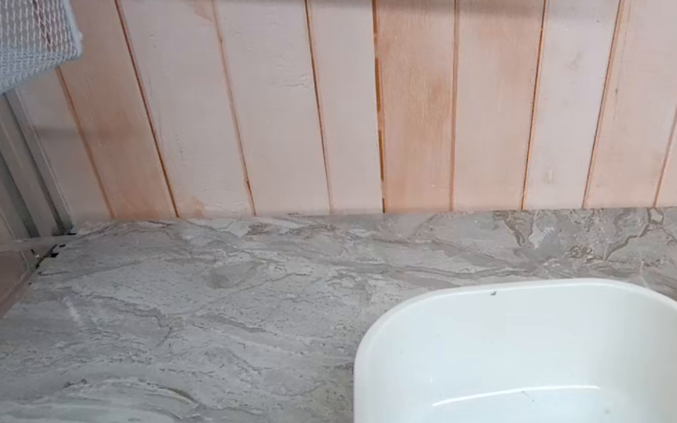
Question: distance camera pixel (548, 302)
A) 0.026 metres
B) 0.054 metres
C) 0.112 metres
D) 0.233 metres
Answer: D)

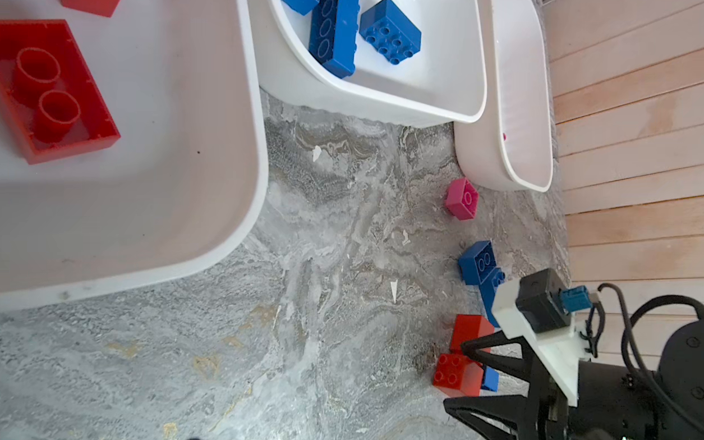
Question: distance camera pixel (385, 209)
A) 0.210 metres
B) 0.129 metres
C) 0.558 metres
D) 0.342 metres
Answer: D)

